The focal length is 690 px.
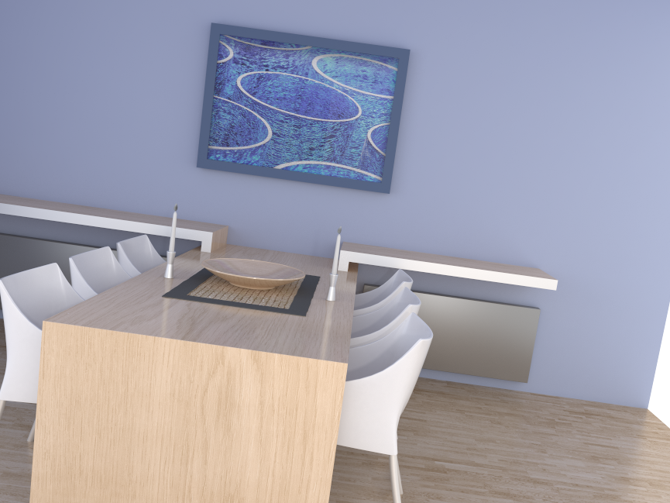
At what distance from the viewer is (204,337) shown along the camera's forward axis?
90.6 inches

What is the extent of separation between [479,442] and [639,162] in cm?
212

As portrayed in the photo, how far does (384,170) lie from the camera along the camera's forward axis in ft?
14.4

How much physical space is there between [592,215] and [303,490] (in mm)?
2965

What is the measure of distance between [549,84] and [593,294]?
140 cm

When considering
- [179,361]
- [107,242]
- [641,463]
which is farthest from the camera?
[107,242]

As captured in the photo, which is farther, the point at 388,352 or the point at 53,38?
the point at 53,38

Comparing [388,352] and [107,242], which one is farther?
[107,242]

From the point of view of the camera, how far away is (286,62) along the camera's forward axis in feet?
14.2

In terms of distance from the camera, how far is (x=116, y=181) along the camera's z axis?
14.9ft

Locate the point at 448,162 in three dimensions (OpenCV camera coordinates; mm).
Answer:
(735, -574, 4426)

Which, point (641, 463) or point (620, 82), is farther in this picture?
point (620, 82)

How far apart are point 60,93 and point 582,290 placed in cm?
363

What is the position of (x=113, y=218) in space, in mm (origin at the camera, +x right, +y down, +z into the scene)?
(-1323, -198, 4137)

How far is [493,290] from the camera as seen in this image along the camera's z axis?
14.8ft

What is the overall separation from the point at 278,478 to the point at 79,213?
2494mm

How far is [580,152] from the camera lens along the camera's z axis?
172 inches

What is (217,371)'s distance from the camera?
2243 mm

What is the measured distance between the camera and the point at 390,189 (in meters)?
4.47

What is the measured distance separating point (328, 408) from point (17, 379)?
3.68ft

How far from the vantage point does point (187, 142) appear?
4494 mm

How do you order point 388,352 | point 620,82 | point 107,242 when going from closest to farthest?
point 388,352 < point 620,82 < point 107,242

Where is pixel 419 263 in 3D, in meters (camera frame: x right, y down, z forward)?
(0.50, 0.07, 4.05)
